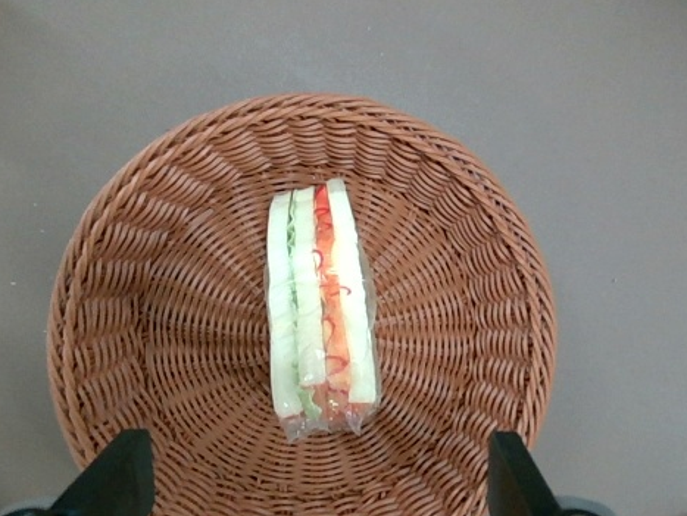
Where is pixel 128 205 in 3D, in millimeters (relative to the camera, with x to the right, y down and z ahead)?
(-121, -30, 327)

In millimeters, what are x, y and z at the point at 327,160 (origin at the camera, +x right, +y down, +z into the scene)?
(-10, -62, 364)

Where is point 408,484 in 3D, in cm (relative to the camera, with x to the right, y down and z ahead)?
(4.2, 14.7, 36.7)

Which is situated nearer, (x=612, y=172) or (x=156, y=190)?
(x=156, y=190)

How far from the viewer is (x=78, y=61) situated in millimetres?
367

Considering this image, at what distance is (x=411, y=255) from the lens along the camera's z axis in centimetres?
37.0

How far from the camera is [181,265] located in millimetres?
367

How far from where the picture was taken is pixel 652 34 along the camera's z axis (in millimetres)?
386

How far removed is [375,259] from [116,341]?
0.168 metres

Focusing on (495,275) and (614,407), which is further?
(614,407)

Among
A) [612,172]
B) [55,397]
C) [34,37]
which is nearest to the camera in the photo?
[55,397]

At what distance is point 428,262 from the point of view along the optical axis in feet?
1.216

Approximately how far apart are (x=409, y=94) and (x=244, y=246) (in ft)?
0.486

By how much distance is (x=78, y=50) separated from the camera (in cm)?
36.7

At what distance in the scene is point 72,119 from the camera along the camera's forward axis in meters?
0.369

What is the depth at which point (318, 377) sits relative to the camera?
25.8 centimetres

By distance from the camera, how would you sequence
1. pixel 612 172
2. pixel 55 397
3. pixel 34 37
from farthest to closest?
pixel 612 172, pixel 34 37, pixel 55 397

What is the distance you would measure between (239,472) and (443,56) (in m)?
0.306

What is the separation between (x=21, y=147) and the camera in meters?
0.368

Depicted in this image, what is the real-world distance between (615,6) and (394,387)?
0.988 ft

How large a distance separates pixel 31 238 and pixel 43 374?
87 mm

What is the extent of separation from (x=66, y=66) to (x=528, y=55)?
0.992 ft
